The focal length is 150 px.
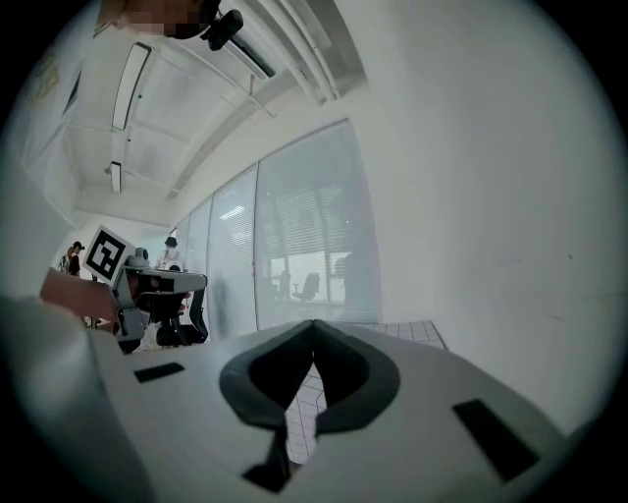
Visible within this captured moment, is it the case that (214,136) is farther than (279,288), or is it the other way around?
(214,136)

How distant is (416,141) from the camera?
2.485 feet

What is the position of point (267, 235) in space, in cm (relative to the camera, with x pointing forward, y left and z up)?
(128.7, 40.3, 11.2)

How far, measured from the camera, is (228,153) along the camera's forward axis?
6.432ft

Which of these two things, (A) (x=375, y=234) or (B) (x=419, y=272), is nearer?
(B) (x=419, y=272)

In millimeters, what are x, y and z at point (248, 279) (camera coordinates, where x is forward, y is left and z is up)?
(1350, 617, -307)

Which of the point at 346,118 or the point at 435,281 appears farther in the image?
the point at 346,118

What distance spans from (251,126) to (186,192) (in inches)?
96.99

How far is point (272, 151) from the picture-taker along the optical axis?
4.613ft

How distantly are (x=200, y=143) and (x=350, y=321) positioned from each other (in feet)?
12.024

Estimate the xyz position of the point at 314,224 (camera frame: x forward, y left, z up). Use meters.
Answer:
(1.076, -0.014, 0.172)

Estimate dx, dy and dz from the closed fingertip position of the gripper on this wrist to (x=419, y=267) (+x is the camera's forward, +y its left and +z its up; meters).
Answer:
(0.604, -0.598, -0.057)

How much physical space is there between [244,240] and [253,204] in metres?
0.374

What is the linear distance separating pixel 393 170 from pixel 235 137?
8.153 feet

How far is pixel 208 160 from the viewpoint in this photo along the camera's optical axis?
238.7 cm

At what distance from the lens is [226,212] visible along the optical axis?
5.550 ft

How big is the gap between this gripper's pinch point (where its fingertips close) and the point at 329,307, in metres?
0.934

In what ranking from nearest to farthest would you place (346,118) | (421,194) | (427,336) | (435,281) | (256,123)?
(427,336), (435,281), (421,194), (346,118), (256,123)

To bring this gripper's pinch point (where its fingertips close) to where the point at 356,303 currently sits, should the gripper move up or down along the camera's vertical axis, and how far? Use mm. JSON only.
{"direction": "down", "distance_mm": 296}

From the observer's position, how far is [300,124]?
4.161 feet

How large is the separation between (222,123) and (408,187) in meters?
2.948

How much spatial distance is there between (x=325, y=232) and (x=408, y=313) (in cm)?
73.5

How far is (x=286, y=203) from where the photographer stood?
4.016 feet

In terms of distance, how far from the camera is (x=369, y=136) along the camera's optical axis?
0.920m

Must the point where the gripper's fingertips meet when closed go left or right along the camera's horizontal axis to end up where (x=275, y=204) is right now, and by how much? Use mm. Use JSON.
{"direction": "left", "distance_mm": 329}

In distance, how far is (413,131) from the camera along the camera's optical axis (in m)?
0.766

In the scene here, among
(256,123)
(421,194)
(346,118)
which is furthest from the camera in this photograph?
(256,123)
